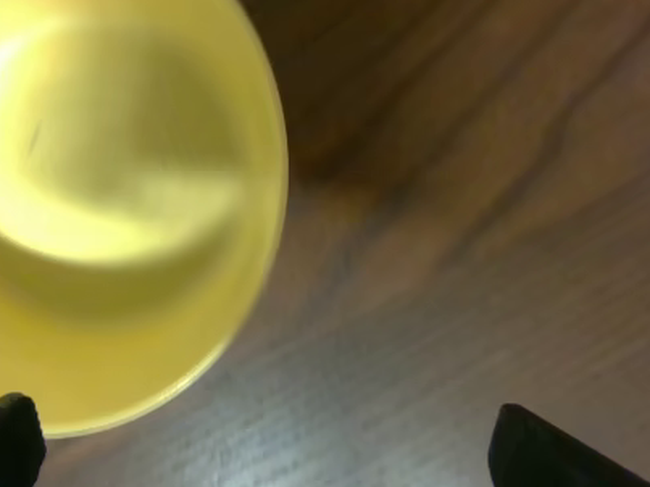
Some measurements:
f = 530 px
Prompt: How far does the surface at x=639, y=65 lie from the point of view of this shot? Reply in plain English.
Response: It's 6.0 inches away.

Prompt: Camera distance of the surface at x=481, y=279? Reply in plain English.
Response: Around 6.2 inches.

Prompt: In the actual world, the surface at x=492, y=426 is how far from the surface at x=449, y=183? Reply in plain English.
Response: I get 2.9 inches.

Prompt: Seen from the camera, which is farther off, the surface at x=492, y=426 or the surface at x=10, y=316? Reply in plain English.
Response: The surface at x=492, y=426 is farther.

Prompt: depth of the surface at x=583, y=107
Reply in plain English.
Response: Maybe 6.0 inches.

